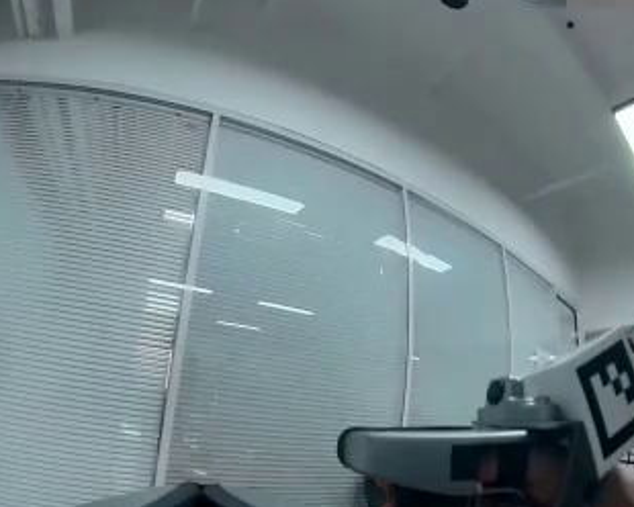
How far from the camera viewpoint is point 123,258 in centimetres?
94.5

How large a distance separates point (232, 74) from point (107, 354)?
1.515m

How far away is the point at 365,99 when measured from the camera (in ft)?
6.852

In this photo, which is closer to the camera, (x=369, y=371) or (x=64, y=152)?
(x=64, y=152)

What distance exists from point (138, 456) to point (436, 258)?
70.07 inches

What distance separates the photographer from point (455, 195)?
7.277ft

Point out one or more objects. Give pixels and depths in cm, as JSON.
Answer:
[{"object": "blinds", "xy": [244, 197], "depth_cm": 130.6}]

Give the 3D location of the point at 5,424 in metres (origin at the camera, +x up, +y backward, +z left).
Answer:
(-0.496, -0.518, 0.934)

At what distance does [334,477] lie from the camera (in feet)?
3.555

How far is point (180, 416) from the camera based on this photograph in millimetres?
854

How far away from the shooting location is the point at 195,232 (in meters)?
1.125

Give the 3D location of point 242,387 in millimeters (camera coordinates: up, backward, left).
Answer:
(-472, -1009, 244)

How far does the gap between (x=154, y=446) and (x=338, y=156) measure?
1.565 metres

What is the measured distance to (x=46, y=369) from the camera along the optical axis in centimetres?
66.5

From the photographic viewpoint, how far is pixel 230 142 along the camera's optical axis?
138.4 cm

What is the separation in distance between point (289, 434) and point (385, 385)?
523mm

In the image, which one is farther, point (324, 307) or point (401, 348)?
point (401, 348)

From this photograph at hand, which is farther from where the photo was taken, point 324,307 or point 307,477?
point 324,307
